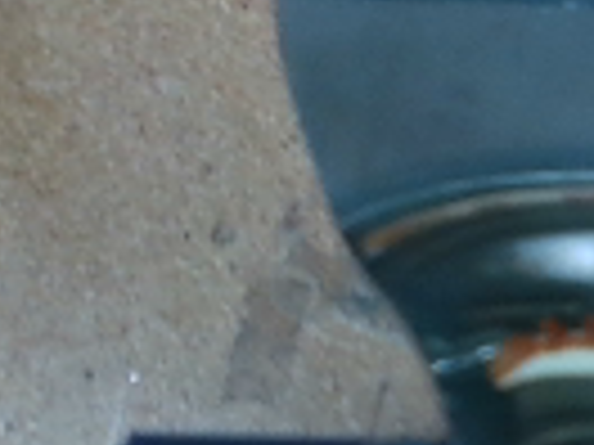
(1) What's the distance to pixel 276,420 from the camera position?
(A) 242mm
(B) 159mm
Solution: (A) 242mm
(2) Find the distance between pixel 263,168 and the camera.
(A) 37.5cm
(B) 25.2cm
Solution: (B) 25.2cm
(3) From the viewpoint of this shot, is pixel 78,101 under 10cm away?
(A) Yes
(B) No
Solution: (B) No
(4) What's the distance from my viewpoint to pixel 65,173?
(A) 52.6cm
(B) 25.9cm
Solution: (B) 25.9cm
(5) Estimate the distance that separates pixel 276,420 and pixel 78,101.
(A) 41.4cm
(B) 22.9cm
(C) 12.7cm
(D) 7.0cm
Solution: (D) 7.0cm
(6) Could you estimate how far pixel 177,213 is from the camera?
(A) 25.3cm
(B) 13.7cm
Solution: (A) 25.3cm
